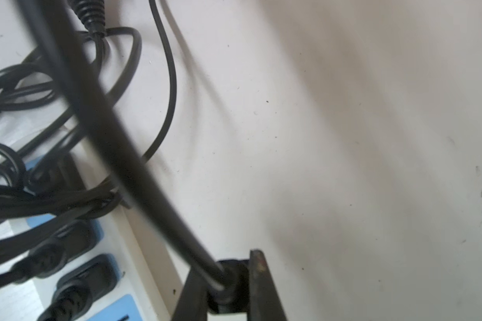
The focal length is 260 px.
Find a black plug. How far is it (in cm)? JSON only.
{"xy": [90, 281], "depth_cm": 13.8}
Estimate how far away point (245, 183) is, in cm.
20.2
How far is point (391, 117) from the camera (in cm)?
23.8
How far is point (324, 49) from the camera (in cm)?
23.6
